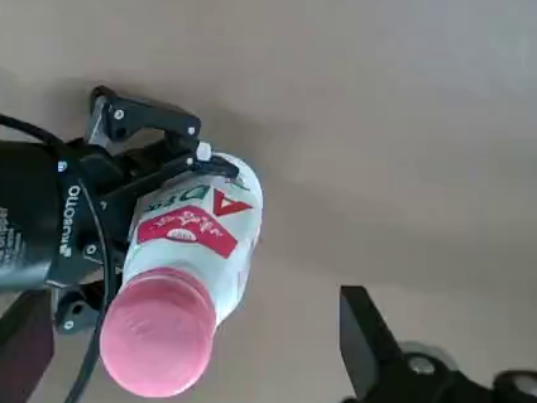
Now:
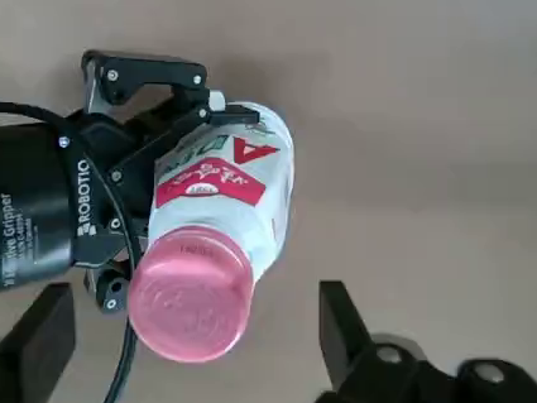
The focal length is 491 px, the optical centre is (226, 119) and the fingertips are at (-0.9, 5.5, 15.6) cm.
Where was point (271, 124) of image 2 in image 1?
[247, 181]
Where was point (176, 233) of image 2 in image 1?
[154, 272]
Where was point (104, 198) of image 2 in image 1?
[85, 224]
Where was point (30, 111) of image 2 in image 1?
[34, 131]
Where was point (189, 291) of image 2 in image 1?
[157, 329]
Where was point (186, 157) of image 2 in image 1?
[168, 200]
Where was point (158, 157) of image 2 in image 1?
[142, 194]
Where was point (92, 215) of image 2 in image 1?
[71, 238]
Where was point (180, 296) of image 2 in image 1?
[149, 332]
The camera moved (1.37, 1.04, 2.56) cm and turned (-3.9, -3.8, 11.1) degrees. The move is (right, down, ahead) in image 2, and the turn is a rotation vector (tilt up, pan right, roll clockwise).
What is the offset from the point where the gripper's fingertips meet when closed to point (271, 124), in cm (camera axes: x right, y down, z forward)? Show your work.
Same point in image 1: (247, 181)
Lens distortion: small
With the camera's turn undone = (247, 181) rotated by (3.9, 3.8, -11.1) degrees = (288, 139)
Shift in x = 288 − 271 = 17 px
Pixels from centre = 288 − 226 = 62 px
Depth = (focal length × move right − pixels from centre × move ahead) / shift = (491 × 1.37 − 62 × 2.56) / 17 = (672.67 − 158.72) / 17 = 513.95 / 17 = 30.2 cm
Right of the camera = (x − centre x) × depth / focal length = (271 − 226) × 30.2 / 491 = 2.8 cm
Down from the camera = (y − centre y) × depth / focal length = (124 − 119) × 30.2 / 491 = 0.3 cm
Offset = (right, down, depth) − fingertips = (2.8, 0.3, 30.2) − (-0.9, 5.5, 15.6) = (3.7, -5.2, 14.6) cm
If I closed now, would that point be between the fingertips? no
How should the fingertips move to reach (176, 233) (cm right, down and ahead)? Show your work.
Same point in image 1: (154, 272)
Lens distortion: small
With the camera's turn undone = (154, 272) rotated by (3.9, 3.8, -11.1) degrees = (215, 243)
Shift in x = 215 − 176 = 39 px
Pixels from centre = 215 − 226 = -11 px
Depth = (focal length × move right − pixels from centre × move ahead) / shift = (491 × 1.37 − (-11) × 2.56) / 39 = (672.67 − (-28.16)) / 39 = 700.83 / 39 = 18.0 cm
Right of the camera = (x − centre x) × depth / focal length = (176 − 226) × 18.0 / 491 = -1.8 cm
Down from the camera = (y − centre y) × depth / focal length = (233 − 119) × 18.0 / 491 = 4.2 cm
Offset = (right, down, depth) − fingertips = (-1.8, 4.2, 18.0) − (-0.9, 5.5, 15.6) = (-0.9, -1.3, 2.4) cm
If I closed now, would that point be between the fingertips? no
